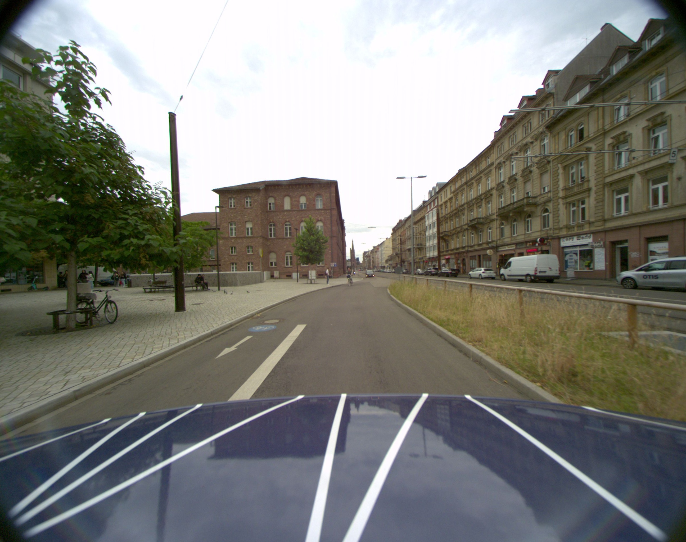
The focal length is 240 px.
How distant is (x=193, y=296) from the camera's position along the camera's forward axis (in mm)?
16542

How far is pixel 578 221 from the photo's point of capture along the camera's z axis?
862 inches

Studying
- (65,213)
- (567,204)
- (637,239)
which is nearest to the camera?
(65,213)

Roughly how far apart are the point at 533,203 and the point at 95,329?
3550cm

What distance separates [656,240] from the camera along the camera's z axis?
53.8 ft

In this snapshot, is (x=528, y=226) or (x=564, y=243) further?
(x=528, y=226)

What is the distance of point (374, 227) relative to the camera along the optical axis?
48.8m

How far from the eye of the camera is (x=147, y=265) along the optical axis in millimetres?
7699

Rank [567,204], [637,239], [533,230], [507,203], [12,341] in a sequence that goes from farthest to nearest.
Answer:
[507,203] > [533,230] > [567,204] > [637,239] > [12,341]

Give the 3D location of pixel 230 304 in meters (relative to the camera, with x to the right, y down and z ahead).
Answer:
(-5.93, 1.60, 12.50)

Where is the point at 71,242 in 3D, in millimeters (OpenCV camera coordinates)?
(-7113, -808, 6280)

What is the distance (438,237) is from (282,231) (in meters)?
29.1

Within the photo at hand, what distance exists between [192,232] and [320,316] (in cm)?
1545

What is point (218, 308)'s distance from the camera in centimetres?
1100

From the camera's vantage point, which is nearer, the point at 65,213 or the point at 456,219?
the point at 65,213

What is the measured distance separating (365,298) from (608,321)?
9.82 m

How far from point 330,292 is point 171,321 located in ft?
36.8

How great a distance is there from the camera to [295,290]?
813 inches

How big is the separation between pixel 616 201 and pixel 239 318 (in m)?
28.5

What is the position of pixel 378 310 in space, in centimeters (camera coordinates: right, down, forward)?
(137, 146, 959)

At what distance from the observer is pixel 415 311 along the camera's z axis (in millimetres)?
8132

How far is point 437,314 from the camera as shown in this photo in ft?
23.8

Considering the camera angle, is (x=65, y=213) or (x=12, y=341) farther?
(x=65, y=213)
